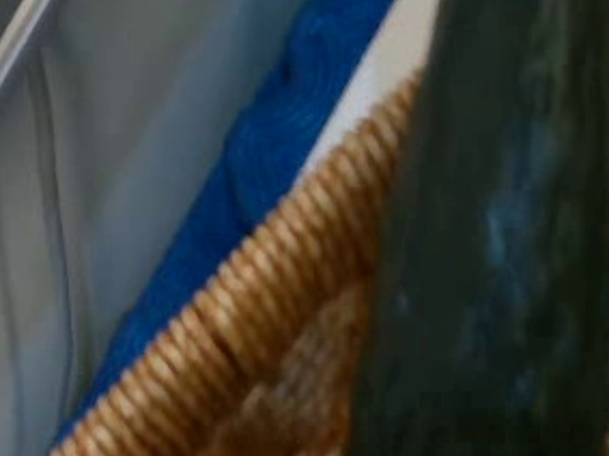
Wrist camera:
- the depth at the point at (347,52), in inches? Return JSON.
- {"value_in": 23.3}
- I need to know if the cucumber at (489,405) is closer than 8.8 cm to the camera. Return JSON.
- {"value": false}
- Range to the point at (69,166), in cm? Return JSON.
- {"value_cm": 59.7}
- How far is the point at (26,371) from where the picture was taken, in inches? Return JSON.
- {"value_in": 24.2}
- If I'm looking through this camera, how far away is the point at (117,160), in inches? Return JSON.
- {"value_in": 24.6}
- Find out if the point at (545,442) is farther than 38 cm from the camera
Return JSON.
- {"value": false}
